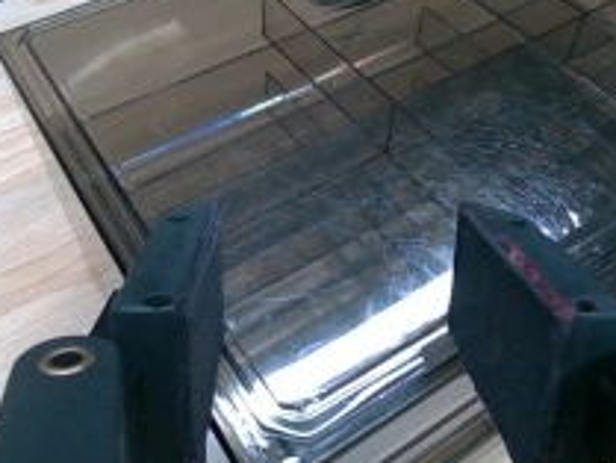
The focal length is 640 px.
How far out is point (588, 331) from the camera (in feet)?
0.231

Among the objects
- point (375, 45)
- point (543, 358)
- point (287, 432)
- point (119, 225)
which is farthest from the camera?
point (375, 45)

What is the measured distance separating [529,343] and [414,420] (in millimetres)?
39

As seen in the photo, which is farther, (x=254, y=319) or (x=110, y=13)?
(x=254, y=319)

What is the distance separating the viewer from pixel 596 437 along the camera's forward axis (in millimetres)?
74

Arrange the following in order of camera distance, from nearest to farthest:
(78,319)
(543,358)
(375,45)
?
(543,358) < (78,319) < (375,45)

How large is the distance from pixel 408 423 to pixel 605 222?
0.056 metres

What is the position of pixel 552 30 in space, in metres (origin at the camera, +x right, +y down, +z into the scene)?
(0.071, -0.059, 0.190)

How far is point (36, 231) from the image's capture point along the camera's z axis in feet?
0.801

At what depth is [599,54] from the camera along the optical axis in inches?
8.38

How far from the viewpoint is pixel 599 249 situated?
0.121 metres

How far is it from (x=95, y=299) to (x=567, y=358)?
0.189 meters

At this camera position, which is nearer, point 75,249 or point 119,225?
point 119,225

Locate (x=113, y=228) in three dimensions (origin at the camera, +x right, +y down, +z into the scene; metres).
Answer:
(-0.038, -0.001, 0.122)

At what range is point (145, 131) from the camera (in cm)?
20.3

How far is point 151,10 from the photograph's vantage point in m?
0.175

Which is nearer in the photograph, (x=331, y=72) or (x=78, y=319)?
(x=331, y=72)

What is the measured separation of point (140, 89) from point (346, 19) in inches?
3.13

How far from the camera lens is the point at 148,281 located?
3.03 inches

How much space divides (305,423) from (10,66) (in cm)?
11.3

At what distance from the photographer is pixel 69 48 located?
0.547ft

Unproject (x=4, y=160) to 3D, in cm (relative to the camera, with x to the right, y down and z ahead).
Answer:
(-12.9, -3.0, 26.5)

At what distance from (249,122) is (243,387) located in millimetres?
139
